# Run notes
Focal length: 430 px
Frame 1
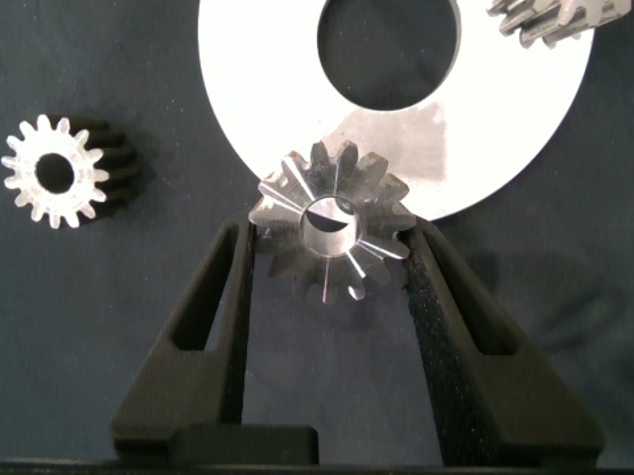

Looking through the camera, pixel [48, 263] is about 0.188 m away.
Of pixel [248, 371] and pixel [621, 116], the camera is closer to pixel [621, 116].
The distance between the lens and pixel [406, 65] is 0.164 m.
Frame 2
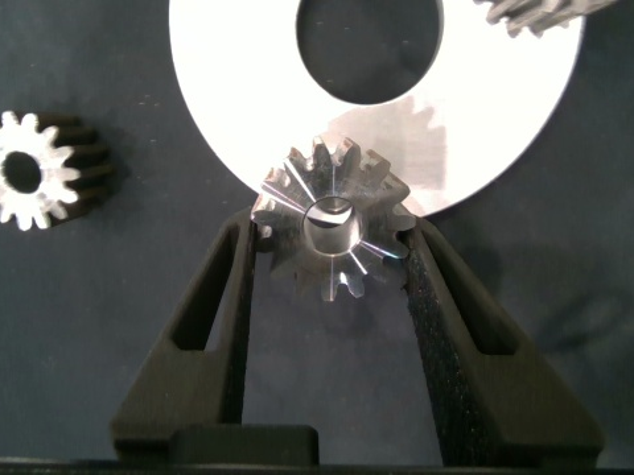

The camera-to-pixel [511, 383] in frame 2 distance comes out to 0.074 m.
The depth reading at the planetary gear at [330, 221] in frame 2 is 0.114 m.
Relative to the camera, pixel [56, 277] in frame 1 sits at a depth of 0.190 m.
